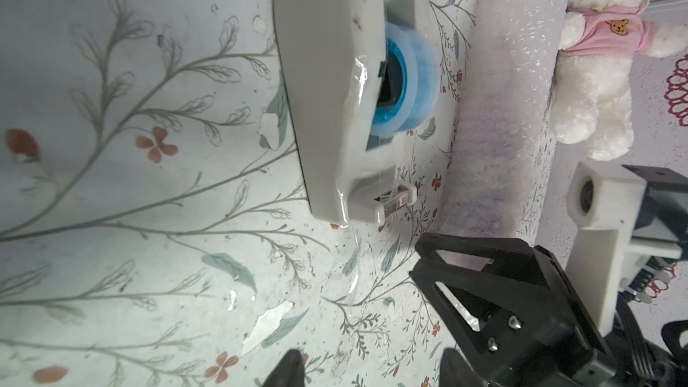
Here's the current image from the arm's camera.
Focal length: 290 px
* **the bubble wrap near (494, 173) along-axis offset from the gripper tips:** 7 inches
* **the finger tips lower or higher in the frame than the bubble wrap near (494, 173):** lower
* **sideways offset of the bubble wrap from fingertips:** 4 inches to the right
